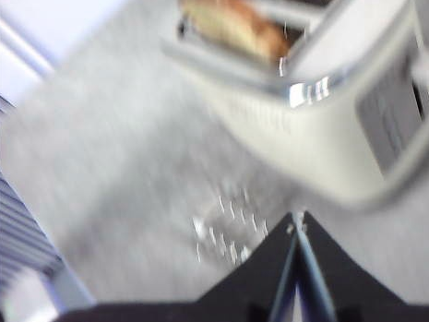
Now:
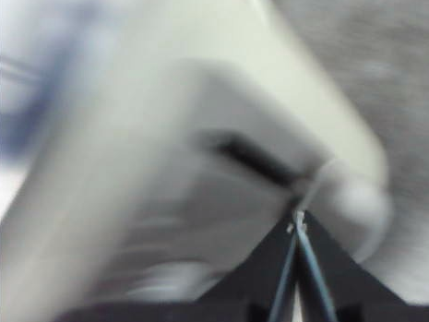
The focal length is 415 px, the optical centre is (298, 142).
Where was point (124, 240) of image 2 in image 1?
[383, 77]
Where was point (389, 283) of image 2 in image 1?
out of view
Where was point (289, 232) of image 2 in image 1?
on the gripper
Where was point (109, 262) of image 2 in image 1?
[378, 82]
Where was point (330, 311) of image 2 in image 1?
on the gripper
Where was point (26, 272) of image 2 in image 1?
[367, 72]
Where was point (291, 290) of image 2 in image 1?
on the gripper
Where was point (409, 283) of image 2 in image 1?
out of view
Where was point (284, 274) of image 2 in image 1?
on the gripper
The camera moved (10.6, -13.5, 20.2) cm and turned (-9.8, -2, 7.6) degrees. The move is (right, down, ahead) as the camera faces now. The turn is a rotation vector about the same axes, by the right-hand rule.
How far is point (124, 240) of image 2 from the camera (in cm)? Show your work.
Match in image 1: (383, 77)
Lens distortion: small
Without the rotation = (383, 77) rotated by (9.8, 2, -7.6) degrees = (388, -12)
Shift in x = 388 - 124 = 264 px
Pixels from centre = 388 - 298 = 90 px
Depth = (focal length · move right - pixels from centre · move ahead) / shift = (415 · 10.6 - 90 · 20.2) / 264 = (4399 - 1818) / 264 = 2581 / 264 = 9.8 cm
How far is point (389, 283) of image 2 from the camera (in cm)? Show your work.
Match in image 1: out of view, so can't triangulate
Depth ≈ 21.1 cm
